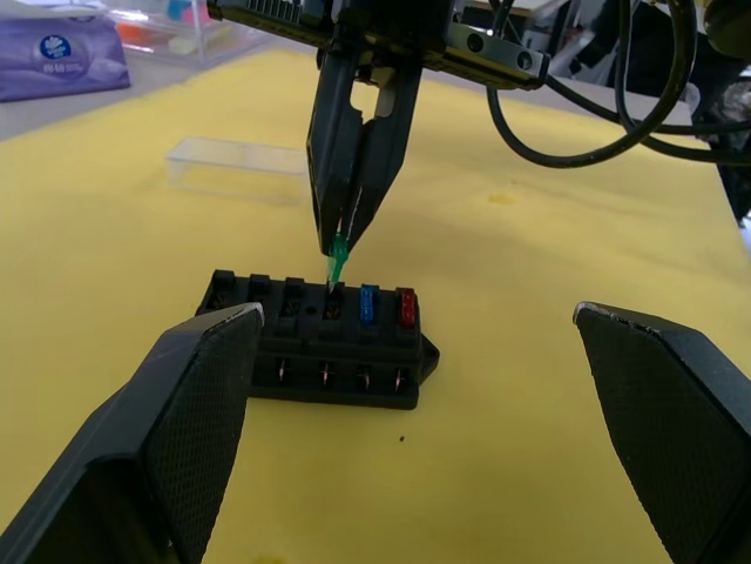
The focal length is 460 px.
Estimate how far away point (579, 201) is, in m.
0.351
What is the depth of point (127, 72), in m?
0.475
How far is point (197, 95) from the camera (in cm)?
44.2
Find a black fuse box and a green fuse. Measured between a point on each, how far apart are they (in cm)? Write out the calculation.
Black fuse box: pixel (347, 346), depth ≈ 17.8 cm
Green fuse: pixel (337, 257), depth ≈ 17.7 cm
Gap in the image plane ≈ 3.4 cm
Depth gap = 17.8 − 17.7 = 0.1 cm
Straight-line distance = √(gap in the image plane² + depth gap²) = √(3.4² + 0.1²) = 3.4 cm
